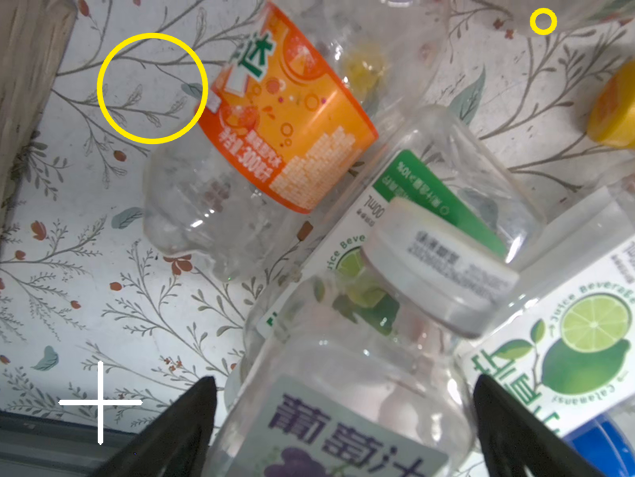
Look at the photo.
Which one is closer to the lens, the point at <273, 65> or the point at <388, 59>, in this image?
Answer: the point at <273, 65>
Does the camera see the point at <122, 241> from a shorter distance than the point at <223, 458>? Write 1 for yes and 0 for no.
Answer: 0
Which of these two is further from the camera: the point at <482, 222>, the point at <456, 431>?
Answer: the point at <482, 222>
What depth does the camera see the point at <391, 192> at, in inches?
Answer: around 3.8 inches
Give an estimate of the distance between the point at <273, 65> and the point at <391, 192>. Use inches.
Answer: around 2.1 inches
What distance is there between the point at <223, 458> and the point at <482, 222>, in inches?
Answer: around 4.3 inches
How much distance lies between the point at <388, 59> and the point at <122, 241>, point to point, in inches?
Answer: around 7.2 inches
